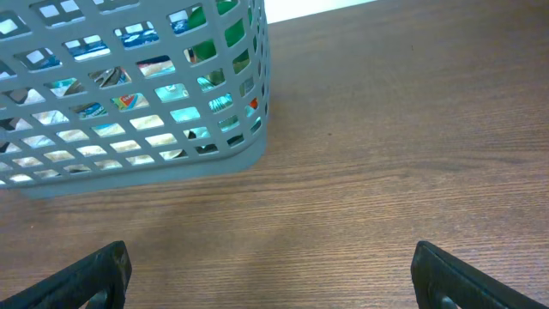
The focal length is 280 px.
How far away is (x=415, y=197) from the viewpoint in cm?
24.2

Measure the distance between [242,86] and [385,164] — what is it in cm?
15.7

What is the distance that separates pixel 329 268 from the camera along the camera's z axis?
0.218m

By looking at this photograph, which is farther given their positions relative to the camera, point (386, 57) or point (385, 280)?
point (386, 57)

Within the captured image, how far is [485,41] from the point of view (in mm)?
371

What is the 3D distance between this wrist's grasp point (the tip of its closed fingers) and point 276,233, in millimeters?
158

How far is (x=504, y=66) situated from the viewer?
1.084ft

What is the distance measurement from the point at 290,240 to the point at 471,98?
257 millimetres

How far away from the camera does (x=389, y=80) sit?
0.360m

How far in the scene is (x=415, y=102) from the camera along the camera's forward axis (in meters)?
0.322

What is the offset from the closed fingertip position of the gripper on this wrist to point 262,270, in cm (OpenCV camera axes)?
(-0.8, 6.2, 13.4)

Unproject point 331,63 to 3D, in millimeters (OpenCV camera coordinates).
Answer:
(89, -134, 416)

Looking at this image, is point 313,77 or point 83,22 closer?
point 83,22

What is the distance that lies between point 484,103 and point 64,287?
14.67 inches

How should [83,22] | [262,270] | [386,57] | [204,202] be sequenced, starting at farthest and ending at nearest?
[386,57]
[204,202]
[262,270]
[83,22]

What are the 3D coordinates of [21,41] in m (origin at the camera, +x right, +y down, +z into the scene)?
(-0.157, -0.070, 0.173)

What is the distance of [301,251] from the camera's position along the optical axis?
0.762 feet

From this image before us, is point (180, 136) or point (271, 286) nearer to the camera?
point (271, 286)

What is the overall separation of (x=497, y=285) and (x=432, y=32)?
451 mm

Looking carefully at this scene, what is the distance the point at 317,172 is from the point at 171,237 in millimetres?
158

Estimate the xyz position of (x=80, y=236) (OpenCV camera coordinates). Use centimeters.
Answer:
(-20.5, 8.9, 29.5)

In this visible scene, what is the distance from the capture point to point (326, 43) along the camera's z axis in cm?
46.0

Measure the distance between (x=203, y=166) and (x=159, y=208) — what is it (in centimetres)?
6.5

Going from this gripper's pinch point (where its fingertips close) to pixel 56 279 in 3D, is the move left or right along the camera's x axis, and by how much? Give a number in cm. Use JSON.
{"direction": "left", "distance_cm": 5.2}

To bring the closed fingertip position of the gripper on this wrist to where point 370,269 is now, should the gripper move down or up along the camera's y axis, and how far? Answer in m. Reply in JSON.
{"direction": "down", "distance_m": 0.054}

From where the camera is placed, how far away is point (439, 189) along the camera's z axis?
24.2cm

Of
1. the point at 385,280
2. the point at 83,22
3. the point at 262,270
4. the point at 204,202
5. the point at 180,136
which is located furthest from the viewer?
the point at 204,202
